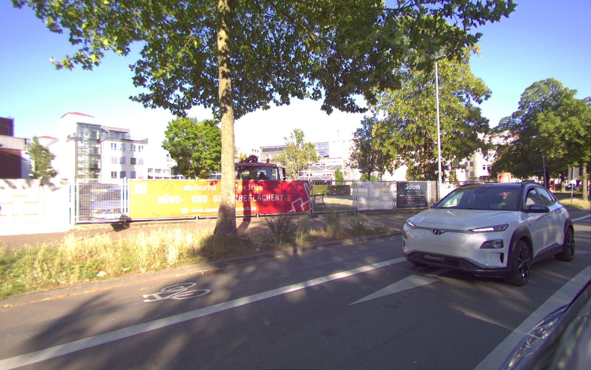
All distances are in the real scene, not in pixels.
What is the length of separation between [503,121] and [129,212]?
5133 cm

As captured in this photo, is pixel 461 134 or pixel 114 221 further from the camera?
pixel 461 134

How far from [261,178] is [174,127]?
2121cm

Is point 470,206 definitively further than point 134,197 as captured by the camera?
No

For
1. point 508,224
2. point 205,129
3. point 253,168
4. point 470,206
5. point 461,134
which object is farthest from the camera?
point 205,129

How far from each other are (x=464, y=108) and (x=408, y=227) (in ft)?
57.2

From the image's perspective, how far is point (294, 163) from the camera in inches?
1365

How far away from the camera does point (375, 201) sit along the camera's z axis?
15.9m

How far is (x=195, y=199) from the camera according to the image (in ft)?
40.2

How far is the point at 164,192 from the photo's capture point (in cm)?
1183

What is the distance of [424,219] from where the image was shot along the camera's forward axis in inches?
206

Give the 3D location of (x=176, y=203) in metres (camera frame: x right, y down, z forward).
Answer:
(-4.49, 0.83, 11.97)

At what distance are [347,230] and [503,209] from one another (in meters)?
5.01

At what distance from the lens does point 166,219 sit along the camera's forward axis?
1373 cm

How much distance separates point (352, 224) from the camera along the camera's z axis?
1001cm

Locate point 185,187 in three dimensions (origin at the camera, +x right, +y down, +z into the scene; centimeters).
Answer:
(-421, 21, 1212)

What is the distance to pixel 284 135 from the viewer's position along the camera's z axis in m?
36.9

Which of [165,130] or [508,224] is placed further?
[165,130]

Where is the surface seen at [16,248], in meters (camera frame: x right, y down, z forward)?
(-5.99, 1.41, 6.64)

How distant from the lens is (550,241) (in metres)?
5.33

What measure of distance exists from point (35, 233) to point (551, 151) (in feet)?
119

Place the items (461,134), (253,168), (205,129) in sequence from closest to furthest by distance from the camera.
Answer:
1. (253,168)
2. (461,134)
3. (205,129)

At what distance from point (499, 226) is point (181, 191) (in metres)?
10.6
